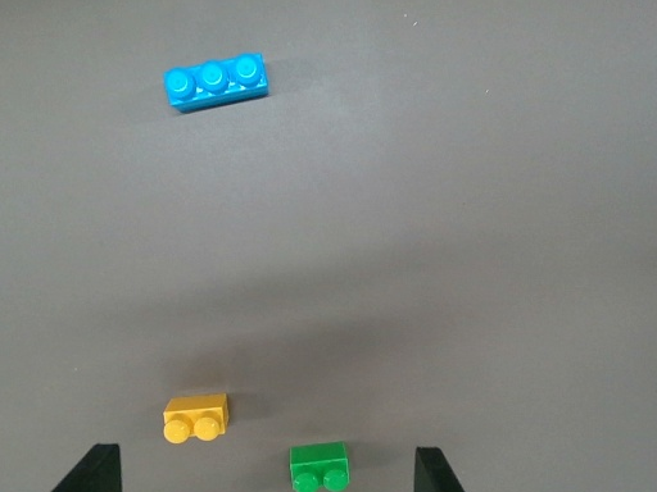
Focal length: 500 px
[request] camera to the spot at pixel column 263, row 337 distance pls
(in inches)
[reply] 21.5 inches from the camera.
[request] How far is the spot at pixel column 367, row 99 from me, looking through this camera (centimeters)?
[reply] About 52.3 centimeters.
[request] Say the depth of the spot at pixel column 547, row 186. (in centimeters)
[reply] Roughly 55.3 centimeters.
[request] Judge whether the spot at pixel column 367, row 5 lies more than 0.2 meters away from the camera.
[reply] Yep.
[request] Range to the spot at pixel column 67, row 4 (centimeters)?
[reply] Around 48.4 centimeters.
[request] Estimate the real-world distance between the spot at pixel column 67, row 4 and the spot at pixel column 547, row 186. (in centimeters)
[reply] Looks like 52.8 centimeters.
